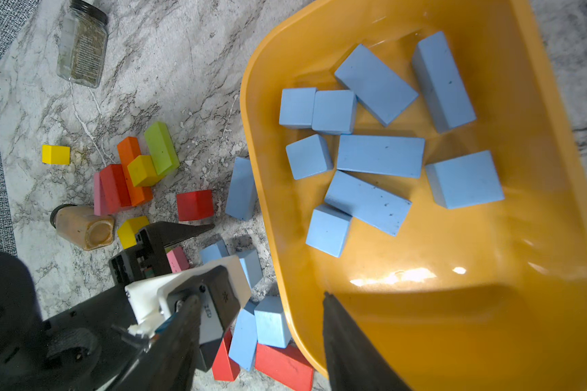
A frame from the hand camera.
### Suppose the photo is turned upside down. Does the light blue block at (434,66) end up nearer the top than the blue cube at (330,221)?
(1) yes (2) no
2

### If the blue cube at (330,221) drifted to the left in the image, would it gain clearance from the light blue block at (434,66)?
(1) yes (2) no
1

